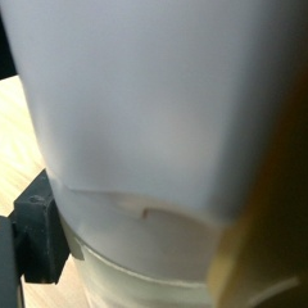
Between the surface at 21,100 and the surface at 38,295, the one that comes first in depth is the surface at 38,295.
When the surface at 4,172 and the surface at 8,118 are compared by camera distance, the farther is the surface at 8,118.
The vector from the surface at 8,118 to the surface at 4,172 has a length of 153 millimeters.
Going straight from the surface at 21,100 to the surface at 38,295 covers 405 millimeters.
